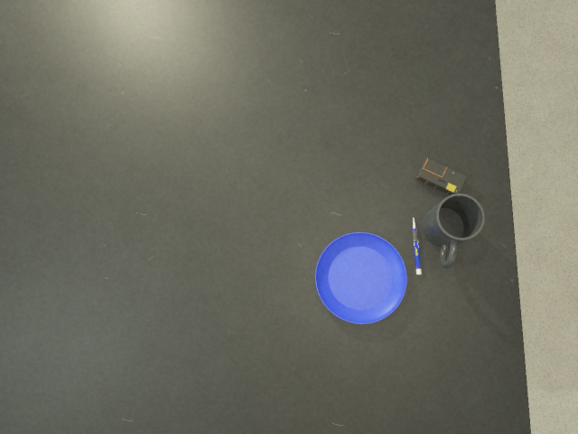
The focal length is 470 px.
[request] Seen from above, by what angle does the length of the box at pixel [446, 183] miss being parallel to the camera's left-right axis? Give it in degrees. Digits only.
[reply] 27
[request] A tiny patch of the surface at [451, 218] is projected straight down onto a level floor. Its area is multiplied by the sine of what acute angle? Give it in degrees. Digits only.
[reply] 90
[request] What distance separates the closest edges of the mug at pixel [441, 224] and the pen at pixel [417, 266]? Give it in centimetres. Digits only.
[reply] 0.9
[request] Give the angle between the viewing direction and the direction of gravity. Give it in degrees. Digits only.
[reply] 11
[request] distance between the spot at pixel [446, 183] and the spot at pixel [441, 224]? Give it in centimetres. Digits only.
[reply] 6.4
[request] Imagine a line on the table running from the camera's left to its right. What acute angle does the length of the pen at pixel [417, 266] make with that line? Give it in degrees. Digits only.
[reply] 87
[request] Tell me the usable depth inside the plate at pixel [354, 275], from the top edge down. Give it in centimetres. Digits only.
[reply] 1.2
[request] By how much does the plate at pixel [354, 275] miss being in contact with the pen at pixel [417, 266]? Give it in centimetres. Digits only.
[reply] 2.1
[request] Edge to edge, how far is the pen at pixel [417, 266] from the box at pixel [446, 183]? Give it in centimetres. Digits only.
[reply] 5.9
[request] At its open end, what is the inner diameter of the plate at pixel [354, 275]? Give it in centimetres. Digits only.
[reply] 13.6
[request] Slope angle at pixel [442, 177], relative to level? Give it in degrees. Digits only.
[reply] 0
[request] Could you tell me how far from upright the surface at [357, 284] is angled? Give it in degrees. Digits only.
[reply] 90
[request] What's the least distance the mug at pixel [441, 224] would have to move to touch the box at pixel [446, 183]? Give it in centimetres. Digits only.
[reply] 1.8
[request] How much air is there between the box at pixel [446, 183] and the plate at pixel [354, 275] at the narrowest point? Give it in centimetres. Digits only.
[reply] 11.3
